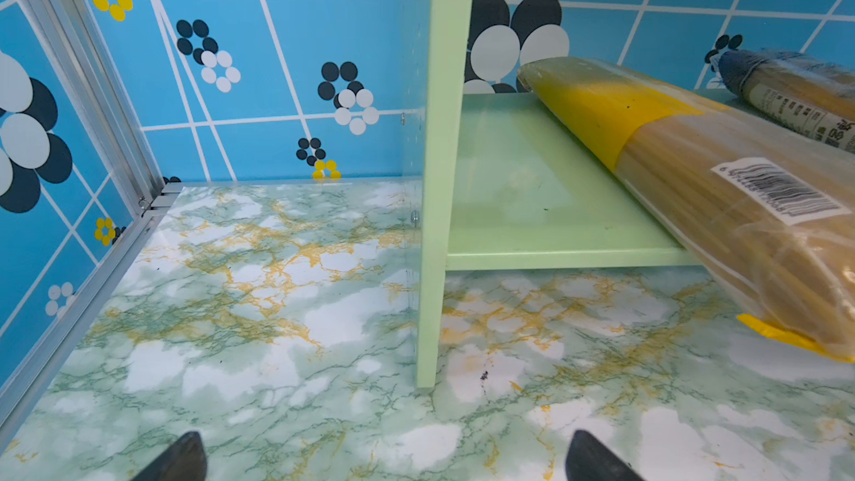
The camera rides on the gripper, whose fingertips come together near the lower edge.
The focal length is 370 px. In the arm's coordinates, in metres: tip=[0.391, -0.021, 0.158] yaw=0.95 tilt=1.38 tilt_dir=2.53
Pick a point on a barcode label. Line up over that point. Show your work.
Barcode label: pixel (787, 196)
Where the gripper would land: below the picture
Offset right in the picture ~ 0.160 m
Offset up in the picture ~ 0.079 m
Picture right, in the arm's axes = (cos(yaw), sin(yaw)) = (cos(0.95), sin(0.95)) = (0.582, 0.813)
Picture up, in the arm's axes = (-sin(yaw), cos(yaw)) = (-0.813, 0.582)
Move = offset right * picture right + offset up * picture up = 0.160 * (0.582, 0.813) + 0.079 * (-0.813, 0.582) = (0.029, 0.176) m
Goal = tip + move = (0.391, -0.021) + (0.029, 0.176) = (0.420, 0.155) m
Length of the move = sqrt(0.029**2 + 0.176**2) = 0.178 m
Lined up already (within 0.02 m)? 0.178 >= 0.02, so no
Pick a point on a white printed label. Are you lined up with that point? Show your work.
White printed label: pixel (802, 118)
Where the gripper would land: below the picture
Offset right in the picture ~ 0.288 m
Offset up in the picture ~ 0.199 m
Picture right, in the arm's axes = (cos(yaw), sin(yaw)) = (cos(0.95), sin(0.95)) = (0.582, 0.813)
Picture up, in the arm's axes = (-sin(yaw), cos(yaw)) = (-0.813, 0.582)
Move = offset right * picture right + offset up * picture up = 0.288 * (0.582, 0.813) + 0.199 * (-0.813, 0.582) = (0.006, 0.350) m
Goal = tip + move = (0.391, -0.021) + (0.006, 0.350) = (0.397, 0.329) m
Length of the move = sqrt(0.006**2 + 0.350**2) = 0.350 m
Lined up (within 0.02 m)? 0.350 >= 0.02, so no
